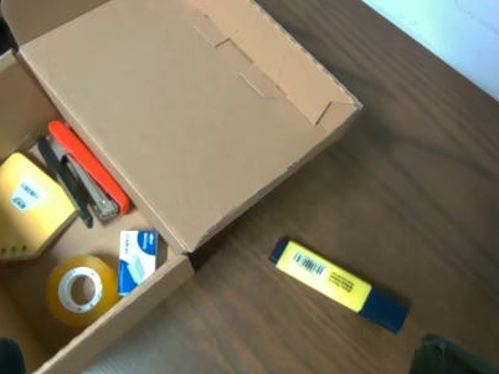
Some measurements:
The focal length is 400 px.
Q: From the camera's view, which side of the gripper, left or right, is opposite the side the tape roll at [82, 267] is on?
A: Right
Q: In the camera's view, which way, right or left, should the tape roll at [82, 267] be pushed to move it toward the gripper?
A: Right
